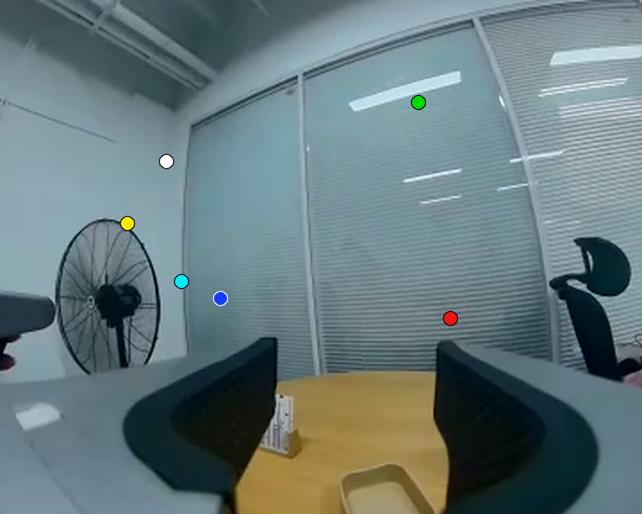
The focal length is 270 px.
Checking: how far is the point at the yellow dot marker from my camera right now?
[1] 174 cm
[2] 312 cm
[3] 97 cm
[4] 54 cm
[1] 174 cm

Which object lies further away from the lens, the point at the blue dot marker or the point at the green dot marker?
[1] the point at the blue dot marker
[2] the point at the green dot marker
[1] the point at the blue dot marker

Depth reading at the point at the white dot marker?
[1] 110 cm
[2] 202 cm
[2] 202 cm

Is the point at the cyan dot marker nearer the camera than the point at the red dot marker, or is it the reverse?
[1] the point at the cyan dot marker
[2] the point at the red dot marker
[2] the point at the red dot marker

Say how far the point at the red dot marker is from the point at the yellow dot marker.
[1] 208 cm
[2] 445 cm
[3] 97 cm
[1] 208 cm

